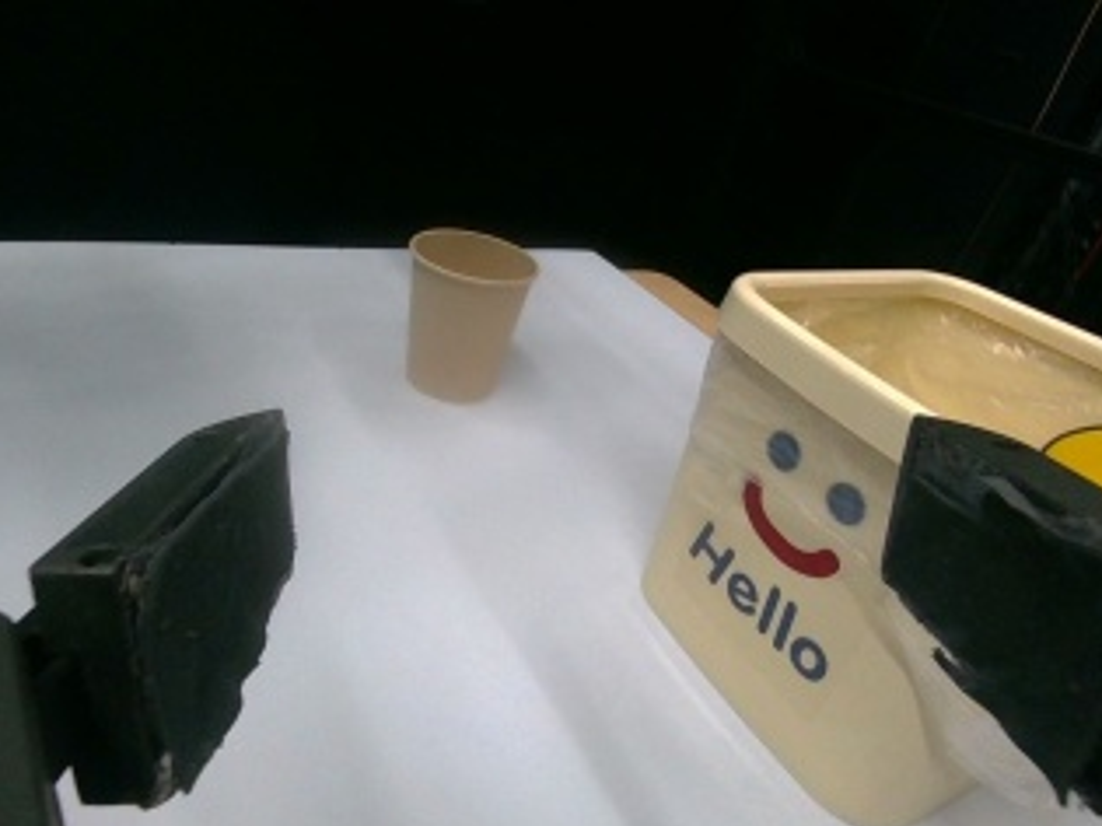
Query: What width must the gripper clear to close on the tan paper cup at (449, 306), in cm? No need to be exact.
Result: Maybe 6 cm.
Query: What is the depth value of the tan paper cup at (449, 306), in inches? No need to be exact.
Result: The tan paper cup at (449, 306) sits about 16 in away.
